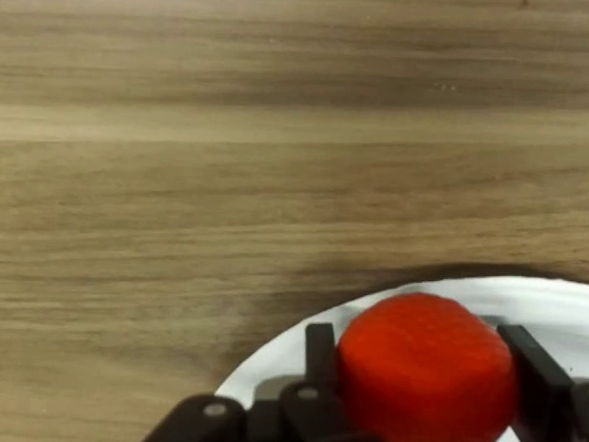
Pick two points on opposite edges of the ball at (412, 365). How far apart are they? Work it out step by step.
Real size ≈ 4.4 cm
Opposite edges: (358, 316), (495, 440)
Apparent size = √((495 − 358)² + (440 − 316)²) = 185 px
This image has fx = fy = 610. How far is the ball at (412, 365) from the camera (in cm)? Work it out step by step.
Distance = focal length × real size / apparent size = 610 × 4.4 / 185 = 14.5 cm
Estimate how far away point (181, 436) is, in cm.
10.9
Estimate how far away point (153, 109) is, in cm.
17.5
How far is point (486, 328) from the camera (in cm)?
15.3
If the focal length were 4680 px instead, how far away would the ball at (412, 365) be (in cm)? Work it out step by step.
Distance = focal length × real size / apparent size = 4680 × 4.4 / 185 = 111.3 cm
